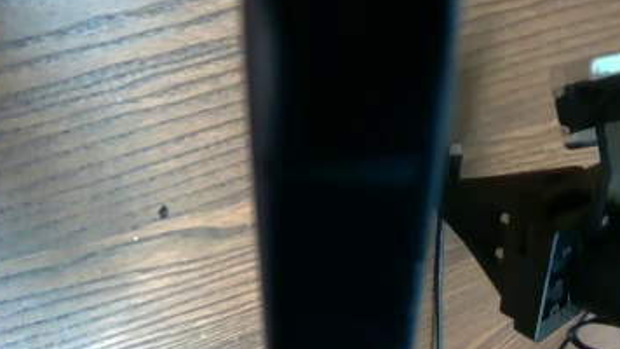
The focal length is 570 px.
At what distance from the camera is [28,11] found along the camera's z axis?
0.20 meters

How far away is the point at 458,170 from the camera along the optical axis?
13.94 inches

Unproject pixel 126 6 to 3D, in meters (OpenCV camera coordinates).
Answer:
(-0.068, -0.062, 0.214)

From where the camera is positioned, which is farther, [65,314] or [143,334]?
[143,334]

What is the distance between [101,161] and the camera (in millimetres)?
224

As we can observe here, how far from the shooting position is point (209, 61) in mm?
240

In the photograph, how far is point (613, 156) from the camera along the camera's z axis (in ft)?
0.82

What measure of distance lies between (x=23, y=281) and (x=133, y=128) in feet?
0.23

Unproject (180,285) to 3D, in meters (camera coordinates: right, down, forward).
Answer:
(-0.058, 0.050, 0.260)

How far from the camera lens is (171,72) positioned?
0.23 meters

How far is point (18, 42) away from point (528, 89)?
311mm

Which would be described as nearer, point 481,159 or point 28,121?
point 28,121

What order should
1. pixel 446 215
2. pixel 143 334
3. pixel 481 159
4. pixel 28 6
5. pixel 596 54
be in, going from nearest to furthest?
pixel 28 6 → pixel 143 334 → pixel 446 215 → pixel 481 159 → pixel 596 54

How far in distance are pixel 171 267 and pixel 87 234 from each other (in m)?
0.04

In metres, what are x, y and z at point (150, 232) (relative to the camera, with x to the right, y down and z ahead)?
(-0.067, 0.025, 0.244)

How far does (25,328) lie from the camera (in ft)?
0.73

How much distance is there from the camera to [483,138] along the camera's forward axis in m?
0.37

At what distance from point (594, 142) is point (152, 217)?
0.660 feet

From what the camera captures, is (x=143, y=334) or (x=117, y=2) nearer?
(x=117, y=2)

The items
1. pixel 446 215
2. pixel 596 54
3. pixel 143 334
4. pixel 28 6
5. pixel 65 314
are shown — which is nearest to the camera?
pixel 28 6

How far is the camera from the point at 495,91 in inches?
14.22

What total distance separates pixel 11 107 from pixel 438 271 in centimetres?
27.2

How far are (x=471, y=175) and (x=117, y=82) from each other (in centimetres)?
23.6
